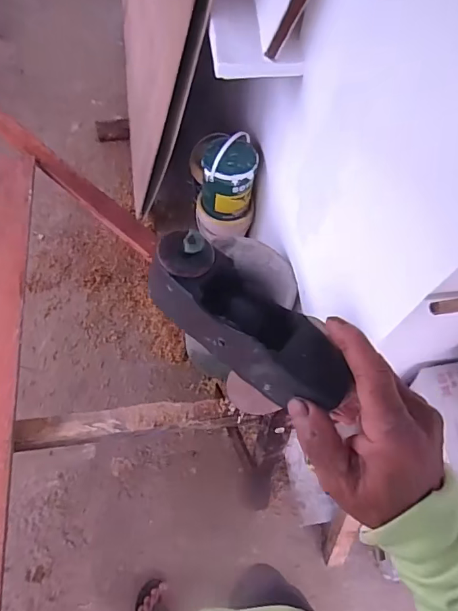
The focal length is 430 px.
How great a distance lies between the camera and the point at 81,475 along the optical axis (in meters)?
1.276

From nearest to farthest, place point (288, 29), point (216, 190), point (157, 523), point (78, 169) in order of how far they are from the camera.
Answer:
point (288, 29)
point (157, 523)
point (216, 190)
point (78, 169)

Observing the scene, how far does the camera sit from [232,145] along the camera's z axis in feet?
4.410

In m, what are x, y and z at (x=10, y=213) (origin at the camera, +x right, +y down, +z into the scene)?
(-0.499, -0.210, 0.992)

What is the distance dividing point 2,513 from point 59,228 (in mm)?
1179

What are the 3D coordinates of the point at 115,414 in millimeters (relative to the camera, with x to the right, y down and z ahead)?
(-231, 221, 883)

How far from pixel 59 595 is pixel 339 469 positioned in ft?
3.956

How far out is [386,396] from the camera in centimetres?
23.7

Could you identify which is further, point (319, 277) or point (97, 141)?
point (97, 141)

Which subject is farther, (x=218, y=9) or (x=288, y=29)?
(x=218, y=9)

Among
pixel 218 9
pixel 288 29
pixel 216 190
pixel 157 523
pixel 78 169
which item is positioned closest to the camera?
pixel 288 29

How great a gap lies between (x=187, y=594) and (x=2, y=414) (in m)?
0.749

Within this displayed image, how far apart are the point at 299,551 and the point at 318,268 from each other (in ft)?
2.499

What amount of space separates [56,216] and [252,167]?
0.828 meters

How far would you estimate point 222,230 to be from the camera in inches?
62.65

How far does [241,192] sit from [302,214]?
37.3 centimetres

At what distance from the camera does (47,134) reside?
71.67 inches

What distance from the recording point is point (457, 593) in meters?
0.249

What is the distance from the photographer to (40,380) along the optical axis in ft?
4.553

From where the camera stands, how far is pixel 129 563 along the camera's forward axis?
1.171 meters

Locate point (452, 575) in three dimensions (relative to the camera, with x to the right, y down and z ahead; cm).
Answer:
(12.9, 15.5, 25.0)

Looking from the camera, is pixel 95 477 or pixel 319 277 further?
pixel 95 477

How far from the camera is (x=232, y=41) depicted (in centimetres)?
97.3
